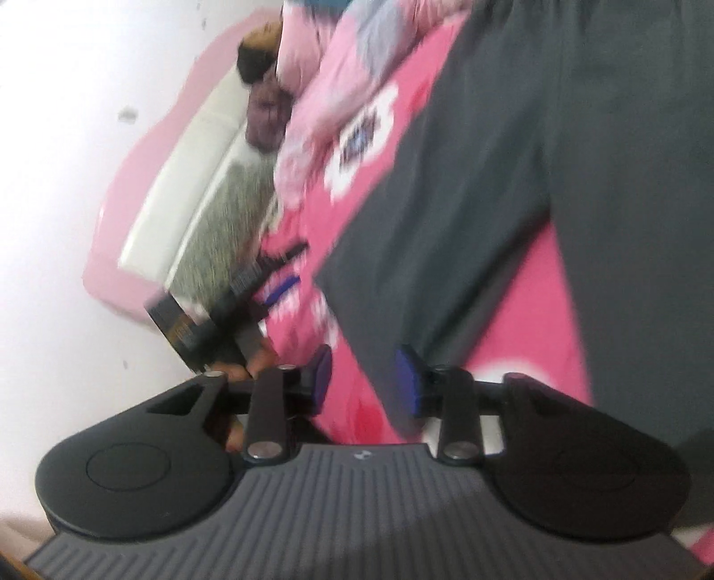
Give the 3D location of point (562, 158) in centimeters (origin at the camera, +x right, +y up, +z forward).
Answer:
(13.4, 7.9, 18.4)

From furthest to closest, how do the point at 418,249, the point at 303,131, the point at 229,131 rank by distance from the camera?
the point at 229,131 > the point at 303,131 > the point at 418,249

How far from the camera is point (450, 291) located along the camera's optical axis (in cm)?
24.9

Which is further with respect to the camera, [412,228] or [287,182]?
[287,182]

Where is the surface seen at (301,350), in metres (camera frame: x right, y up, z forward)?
(-0.083, -0.102, 0.449)

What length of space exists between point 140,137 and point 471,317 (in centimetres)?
131.2

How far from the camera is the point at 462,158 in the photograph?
0.27 meters

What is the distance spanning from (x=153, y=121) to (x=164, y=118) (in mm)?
54

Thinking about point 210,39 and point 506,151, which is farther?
point 210,39

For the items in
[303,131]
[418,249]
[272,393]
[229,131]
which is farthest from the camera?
[229,131]

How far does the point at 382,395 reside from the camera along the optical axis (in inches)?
10.83

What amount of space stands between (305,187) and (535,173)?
1.968 ft

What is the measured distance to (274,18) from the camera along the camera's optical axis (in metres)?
1.27

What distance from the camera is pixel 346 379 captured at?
33.8cm

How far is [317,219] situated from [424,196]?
35.6 centimetres

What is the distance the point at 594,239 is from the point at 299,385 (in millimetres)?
176

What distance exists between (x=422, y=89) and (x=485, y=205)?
338 mm

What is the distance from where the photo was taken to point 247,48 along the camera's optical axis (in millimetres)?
981

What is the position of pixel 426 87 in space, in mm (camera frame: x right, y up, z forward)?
(104, 303, 465)

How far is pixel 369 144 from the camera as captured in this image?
1.855ft

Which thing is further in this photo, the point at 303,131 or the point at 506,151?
the point at 303,131

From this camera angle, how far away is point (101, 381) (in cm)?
86.8

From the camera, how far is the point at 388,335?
0.962ft
